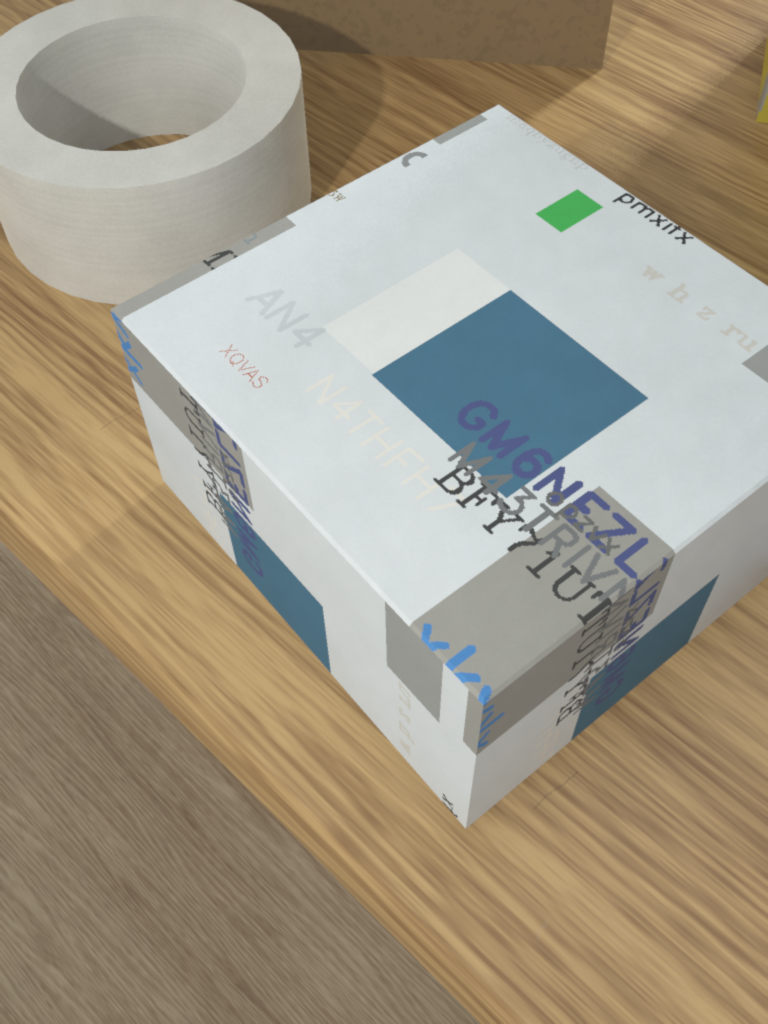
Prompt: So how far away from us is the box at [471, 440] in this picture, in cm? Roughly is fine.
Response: About 23 cm

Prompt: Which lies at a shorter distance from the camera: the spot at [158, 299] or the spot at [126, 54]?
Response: The spot at [158, 299]

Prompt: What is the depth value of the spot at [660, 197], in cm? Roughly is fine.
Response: About 39 cm

